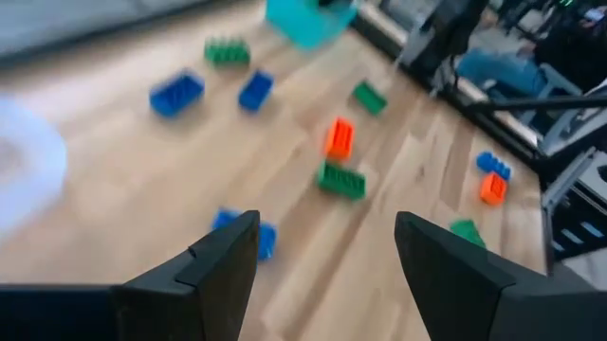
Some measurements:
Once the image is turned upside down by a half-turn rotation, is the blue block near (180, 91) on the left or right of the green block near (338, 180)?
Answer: right
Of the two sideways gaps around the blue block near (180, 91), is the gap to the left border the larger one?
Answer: no
